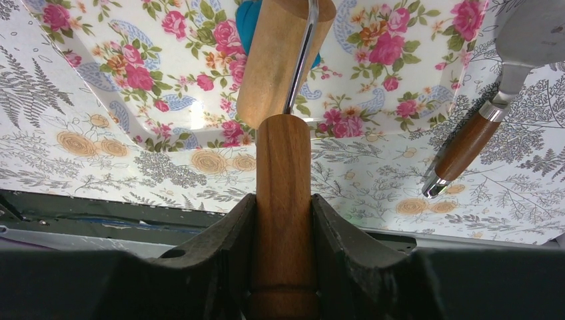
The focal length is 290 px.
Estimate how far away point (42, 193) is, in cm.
40.0
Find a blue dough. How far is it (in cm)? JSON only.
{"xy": [248, 16], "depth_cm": 19.0}
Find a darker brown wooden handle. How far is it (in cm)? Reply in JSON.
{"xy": [472, 139], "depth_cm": 25.3}
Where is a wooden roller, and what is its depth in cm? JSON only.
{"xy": [283, 15], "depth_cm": 14.7}
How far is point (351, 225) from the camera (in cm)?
9.7
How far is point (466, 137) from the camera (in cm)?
25.7
